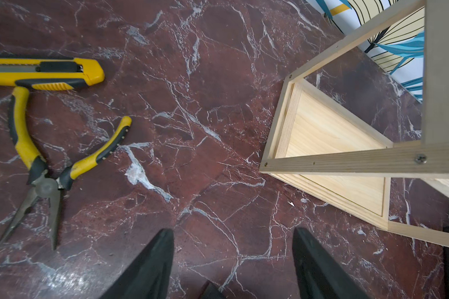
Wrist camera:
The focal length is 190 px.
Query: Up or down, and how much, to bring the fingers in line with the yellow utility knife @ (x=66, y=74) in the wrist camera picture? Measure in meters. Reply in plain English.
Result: Should be 0.041 m up.
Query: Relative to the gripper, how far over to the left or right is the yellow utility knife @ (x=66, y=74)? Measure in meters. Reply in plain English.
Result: Approximately 0.189 m left.
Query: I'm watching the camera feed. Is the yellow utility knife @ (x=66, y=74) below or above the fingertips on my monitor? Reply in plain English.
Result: The yellow utility knife @ (x=66, y=74) appears above the fingertips in the camera image.
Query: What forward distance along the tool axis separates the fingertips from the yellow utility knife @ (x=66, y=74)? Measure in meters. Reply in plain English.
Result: 0.158 m in the pointing direction.
